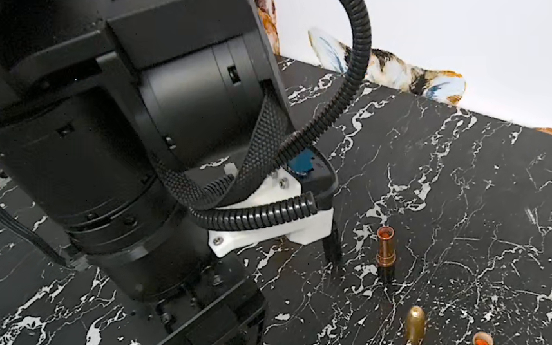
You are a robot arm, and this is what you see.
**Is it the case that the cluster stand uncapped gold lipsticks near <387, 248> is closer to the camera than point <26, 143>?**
no

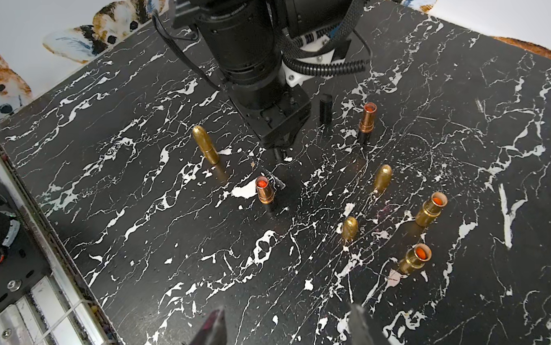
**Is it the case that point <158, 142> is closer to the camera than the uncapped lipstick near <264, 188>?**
no

